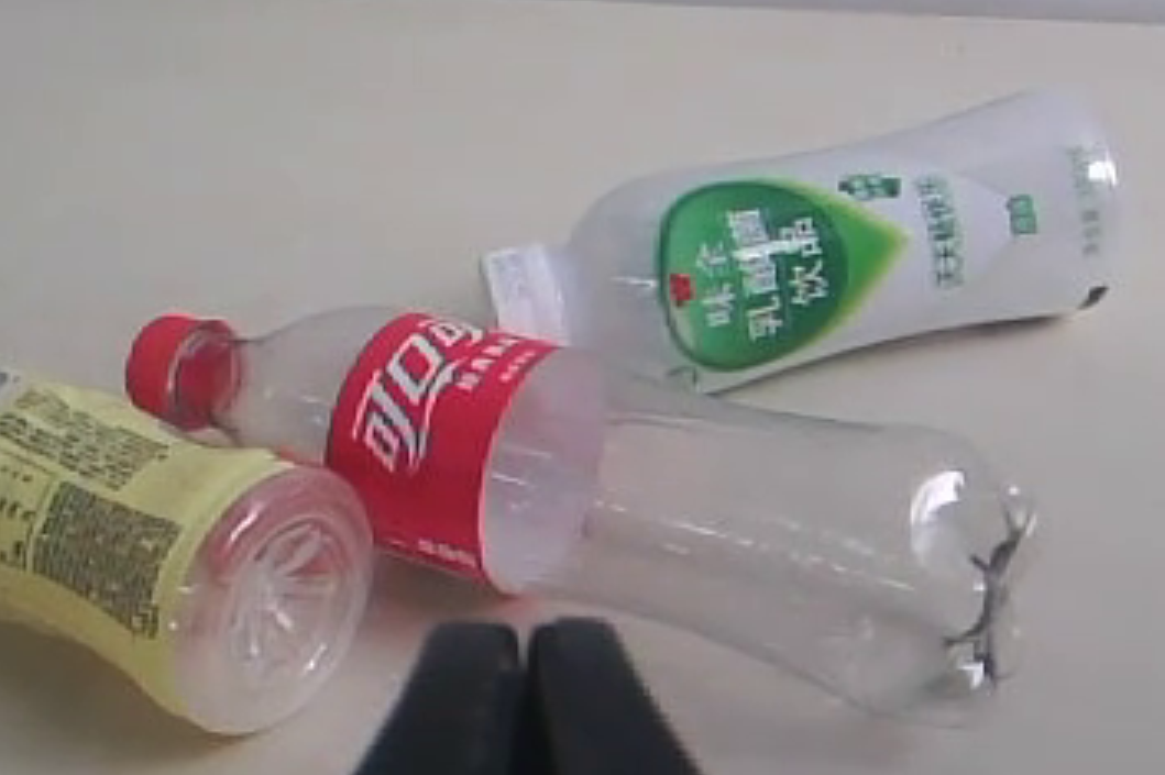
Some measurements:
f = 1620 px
Q: To remove the bottle at pixel <206, 568> from the shot by discarding one half, right or left, which half goes?
A: left
Q: If you cut the photo in half but wanted to keep the bottle at pixel <206, 568>, which half would you keep, right or left?
A: left
